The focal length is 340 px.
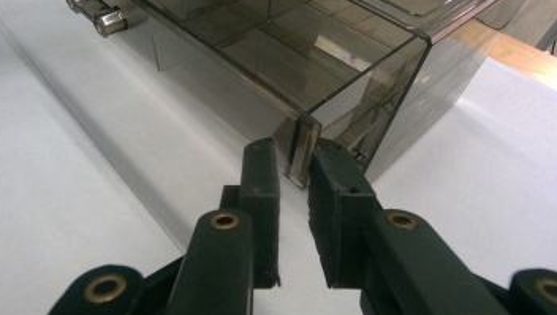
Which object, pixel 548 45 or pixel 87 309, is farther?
pixel 548 45

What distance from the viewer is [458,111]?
0.252 metres

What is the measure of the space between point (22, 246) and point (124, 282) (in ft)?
0.457

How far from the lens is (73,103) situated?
0.713 feet

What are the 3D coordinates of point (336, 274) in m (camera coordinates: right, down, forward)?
(0.013, 0.026, 0.078)

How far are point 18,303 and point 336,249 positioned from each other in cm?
14.7

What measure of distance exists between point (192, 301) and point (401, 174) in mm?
180

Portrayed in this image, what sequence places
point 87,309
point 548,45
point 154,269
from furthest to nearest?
point 548,45 → point 154,269 → point 87,309

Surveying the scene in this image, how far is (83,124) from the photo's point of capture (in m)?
0.208

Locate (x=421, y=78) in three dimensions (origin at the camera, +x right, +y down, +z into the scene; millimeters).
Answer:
(47, -26, 114)

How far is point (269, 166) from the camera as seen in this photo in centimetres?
8.6

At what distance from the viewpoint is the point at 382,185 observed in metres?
0.203

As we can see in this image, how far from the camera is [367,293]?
0.077 m

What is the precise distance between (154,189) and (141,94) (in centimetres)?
8.0

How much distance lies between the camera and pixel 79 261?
156 mm

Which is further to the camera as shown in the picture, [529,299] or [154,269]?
[154,269]

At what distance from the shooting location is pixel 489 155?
228 mm
